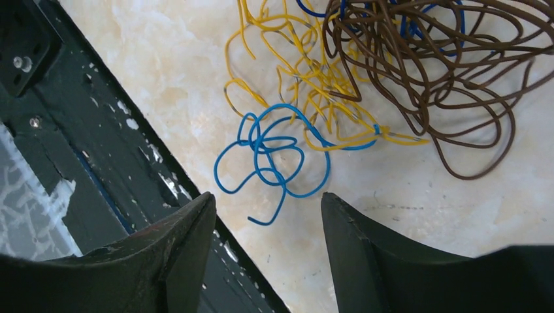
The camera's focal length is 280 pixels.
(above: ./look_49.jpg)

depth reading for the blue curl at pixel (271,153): 7.3 in
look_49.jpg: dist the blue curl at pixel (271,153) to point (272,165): 0.3 in
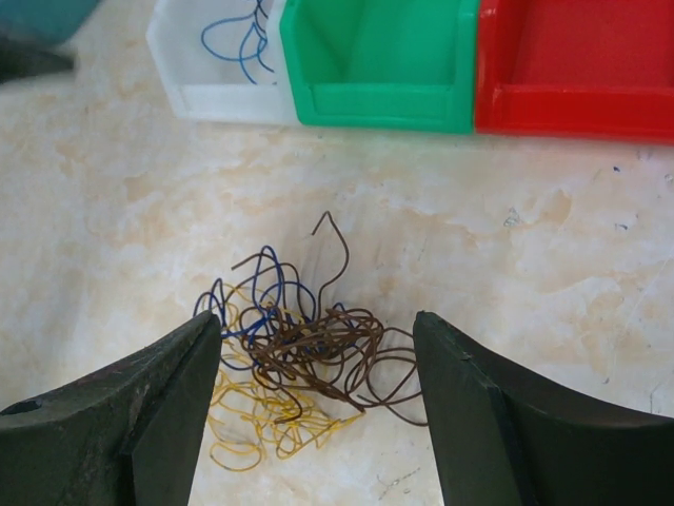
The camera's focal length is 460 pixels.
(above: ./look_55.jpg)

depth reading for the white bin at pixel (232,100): 13.4 in
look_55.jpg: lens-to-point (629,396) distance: 9.2 in
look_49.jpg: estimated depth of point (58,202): 9.6 in
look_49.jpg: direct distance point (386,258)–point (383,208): 4.2 in
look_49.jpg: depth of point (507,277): 1.4 in
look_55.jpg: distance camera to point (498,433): 3.1 in
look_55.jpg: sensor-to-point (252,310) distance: 13.3 in
